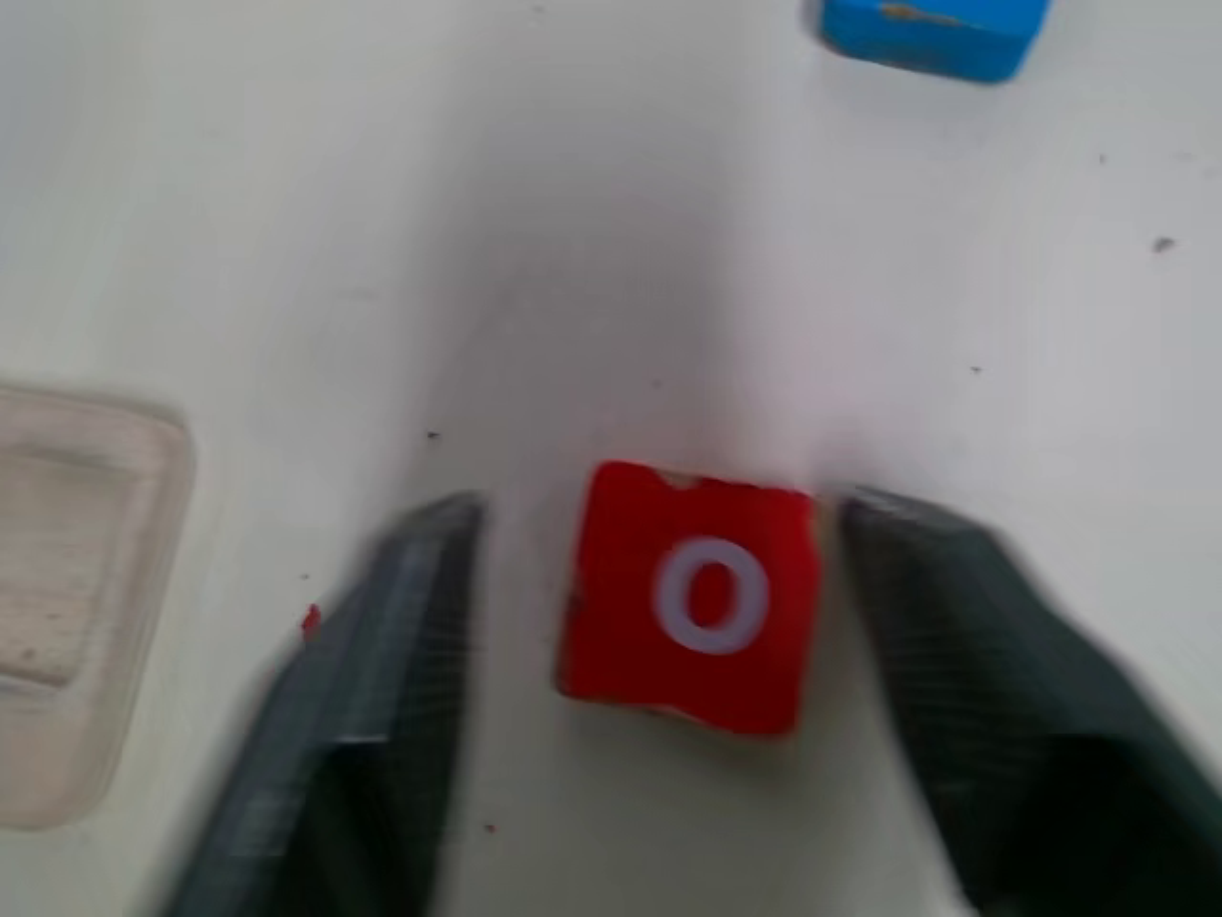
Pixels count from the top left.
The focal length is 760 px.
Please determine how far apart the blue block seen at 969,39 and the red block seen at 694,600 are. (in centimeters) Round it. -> 9 centimeters
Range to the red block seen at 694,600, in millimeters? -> 97 millimeters
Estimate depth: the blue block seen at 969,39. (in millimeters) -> 113 millimeters
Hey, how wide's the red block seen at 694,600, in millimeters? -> 31 millimeters
